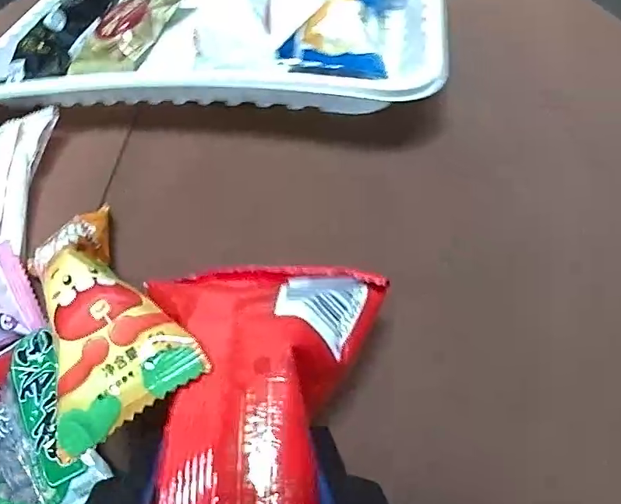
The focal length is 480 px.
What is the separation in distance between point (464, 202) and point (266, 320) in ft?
0.340

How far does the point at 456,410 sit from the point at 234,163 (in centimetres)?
13.2

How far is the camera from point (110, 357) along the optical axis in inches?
4.17

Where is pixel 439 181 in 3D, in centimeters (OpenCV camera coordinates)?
(5.2, -2.9, 18.7)

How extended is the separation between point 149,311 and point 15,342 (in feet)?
0.254

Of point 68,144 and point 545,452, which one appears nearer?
point 545,452

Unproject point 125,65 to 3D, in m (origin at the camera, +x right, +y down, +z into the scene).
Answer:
(-0.100, -0.109, 0.241)

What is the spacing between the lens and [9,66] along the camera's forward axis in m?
0.242

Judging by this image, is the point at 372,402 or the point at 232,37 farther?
the point at 232,37

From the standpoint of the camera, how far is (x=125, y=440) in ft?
0.435

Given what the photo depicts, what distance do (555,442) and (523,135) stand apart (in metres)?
0.136

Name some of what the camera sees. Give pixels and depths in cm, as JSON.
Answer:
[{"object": "white tray", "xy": [202, 98], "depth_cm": 22.0}, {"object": "shiny red bag", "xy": [265, 340], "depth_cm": 11.1}]

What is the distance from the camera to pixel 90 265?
133 mm

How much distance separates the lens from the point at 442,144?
0.200m

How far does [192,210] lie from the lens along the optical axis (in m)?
0.187

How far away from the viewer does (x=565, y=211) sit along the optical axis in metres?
0.176

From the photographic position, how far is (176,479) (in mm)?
82

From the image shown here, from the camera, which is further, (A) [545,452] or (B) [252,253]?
(B) [252,253]
